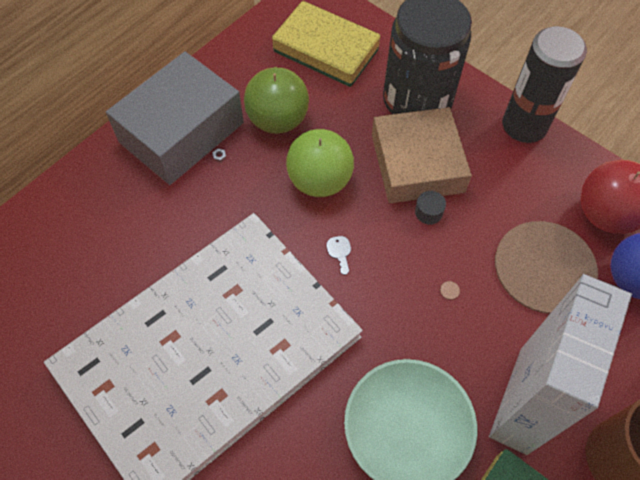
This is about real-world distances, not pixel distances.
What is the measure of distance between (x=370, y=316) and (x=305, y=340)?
2.95 inches

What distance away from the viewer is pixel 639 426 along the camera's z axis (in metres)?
0.630

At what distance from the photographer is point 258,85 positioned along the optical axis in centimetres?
73.7

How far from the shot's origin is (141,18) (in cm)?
91.8

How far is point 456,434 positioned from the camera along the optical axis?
24.39 inches

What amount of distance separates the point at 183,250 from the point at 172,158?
9.8 centimetres

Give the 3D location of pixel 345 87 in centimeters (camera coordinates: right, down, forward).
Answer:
(3.0, -18.2, 81.7)

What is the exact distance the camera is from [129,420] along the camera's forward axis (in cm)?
61.3

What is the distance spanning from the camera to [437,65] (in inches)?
27.42

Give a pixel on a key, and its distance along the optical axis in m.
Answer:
(339, 251), 0.712 m

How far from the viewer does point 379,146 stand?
74.7 centimetres

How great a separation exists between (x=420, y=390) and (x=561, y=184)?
0.949 ft

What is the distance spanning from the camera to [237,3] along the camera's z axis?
3.483 ft

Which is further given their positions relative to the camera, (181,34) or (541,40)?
(181,34)

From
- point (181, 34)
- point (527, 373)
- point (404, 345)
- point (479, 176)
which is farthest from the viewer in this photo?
point (181, 34)

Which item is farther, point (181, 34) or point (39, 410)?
point (181, 34)

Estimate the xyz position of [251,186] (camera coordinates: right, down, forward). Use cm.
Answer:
(-7.5, -5.9, 75.2)

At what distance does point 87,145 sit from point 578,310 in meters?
0.553
